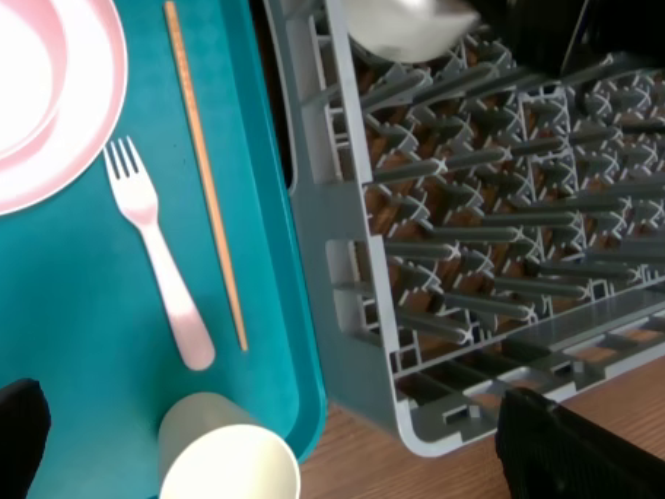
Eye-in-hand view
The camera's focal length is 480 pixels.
Should the jaws be shifted right to match up with the white fork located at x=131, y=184? Reply YES or NO. Answer: NO
Should the jaws be shifted right to match up with the grey rack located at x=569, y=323? Reply YES or NO. Answer: YES
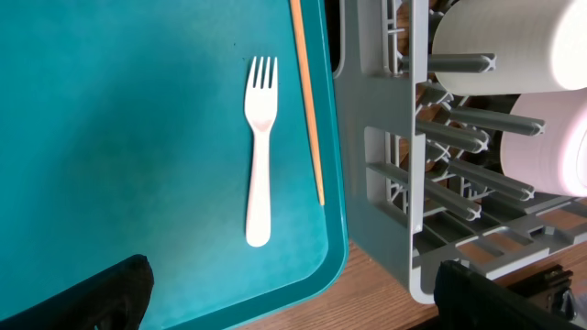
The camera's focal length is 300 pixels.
Should the jaws be shifted right to match up with the teal tray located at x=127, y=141? Reply YES or NO. Answer: NO
Should the jaws be shifted right to match up with the white fork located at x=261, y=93? Reply YES or NO. Answer: NO
